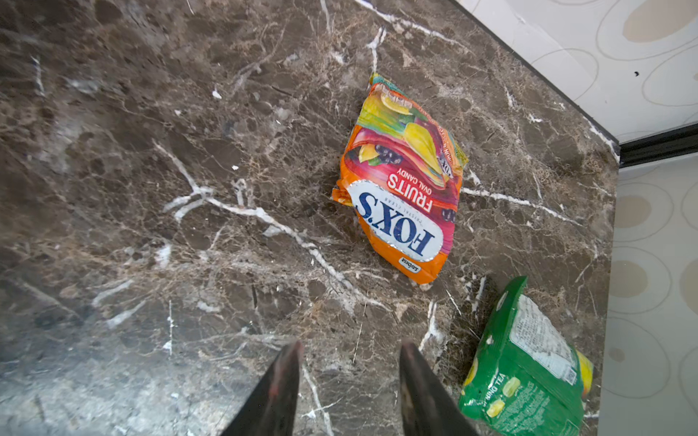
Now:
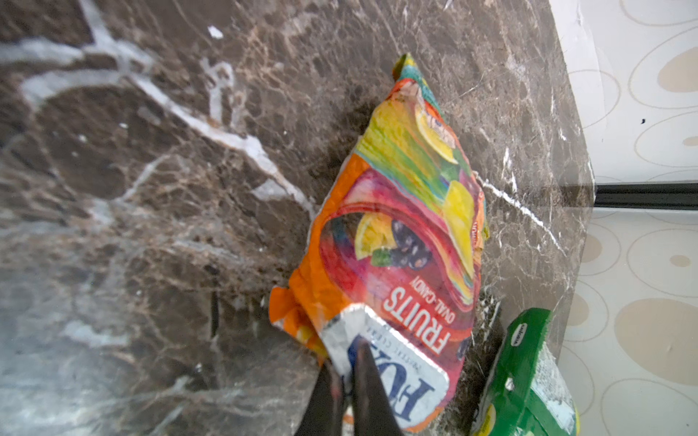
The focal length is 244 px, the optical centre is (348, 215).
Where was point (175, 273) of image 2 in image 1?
[234, 278]
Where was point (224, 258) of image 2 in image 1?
[254, 268]
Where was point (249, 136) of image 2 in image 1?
[257, 207]
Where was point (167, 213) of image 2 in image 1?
[227, 251]
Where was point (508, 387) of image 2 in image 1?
[488, 342]
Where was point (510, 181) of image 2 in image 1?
[470, 177]
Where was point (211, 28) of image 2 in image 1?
[232, 166]
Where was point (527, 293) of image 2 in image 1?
[524, 266]
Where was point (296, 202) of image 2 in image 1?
[287, 233]
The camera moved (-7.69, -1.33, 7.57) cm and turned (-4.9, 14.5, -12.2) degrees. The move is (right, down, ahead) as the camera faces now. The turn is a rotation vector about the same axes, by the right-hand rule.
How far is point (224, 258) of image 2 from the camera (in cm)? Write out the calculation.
Match in image 1: (254, 268)
Lens distortion: small
Corrected for the turn = (254, 268) rotated by (4.9, -14.5, 12.2) degrees = (167, 222)
Parallax in x = 167 - 224 = -57 px
Pixels from centre = 167 - 348 = -181 px
Depth = (focal length · move right - pixels from centre · move ahead) / parallax = (244 · (-7.69) - (-181) · 7.57) / (-57) = (-1876.36 - (-1370.17)) / (-57) = -506.19 / (-57) = 8.9 cm
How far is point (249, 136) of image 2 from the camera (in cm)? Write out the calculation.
Match in image 1: (257, 207)
Lens distortion: small
Corrected for the turn = (257, 207) rotated by (4.9, -14.5, 12.2) degrees = (183, 154)
Parallax in x = 183 - 249 = -66 px
Pixels from centre = 183 - 348 = -165 px
Depth = (focal length · move right - pixels from centre · move ahead) / parallax = (244 · (-7.69) - (-165) · 7.57) / (-66) = (-1876.36 - (-1249.05)) / (-66) = -627.31 / (-66) = 9.5 cm
